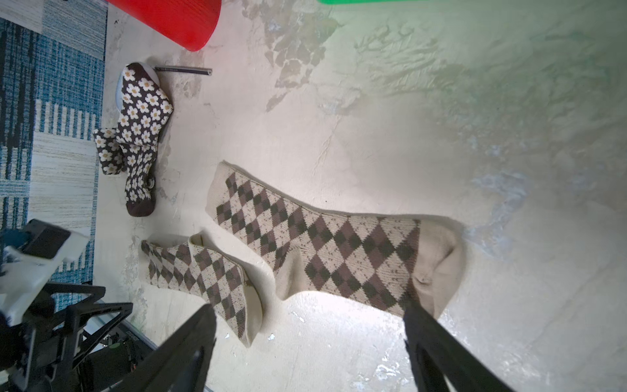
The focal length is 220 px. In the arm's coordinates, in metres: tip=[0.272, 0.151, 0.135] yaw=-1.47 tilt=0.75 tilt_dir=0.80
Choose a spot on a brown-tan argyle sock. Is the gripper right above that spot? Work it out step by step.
Brown-tan argyle sock: pixel (190, 268)
Spot straight below the gripper: (378, 266)
Offset right in the image ≈ -0.286 m
Offset up in the image ≈ -0.037 m
Image right, in the arm's axes = (cos(yaw), sin(yaw)) = (cos(-1.47), sin(-1.47)) = (0.101, -0.995)
Image up, in the arm's axes = (-sin(yaw), cos(yaw)) = (0.995, 0.101)
Move = offset right × image right + offset up × image up = -0.286 × (0.101, -0.995) + (-0.037) × (0.995, 0.101) = (-0.066, 0.281) m
New position = tip + move = (0.272, 0.151) + (-0.066, 0.281) = (0.206, 0.432) m
Distance to move = √((-0.066)² + 0.281²) = 0.289 m
Lined up (within 0.02 m)? 0.289 ≥ 0.02, so no
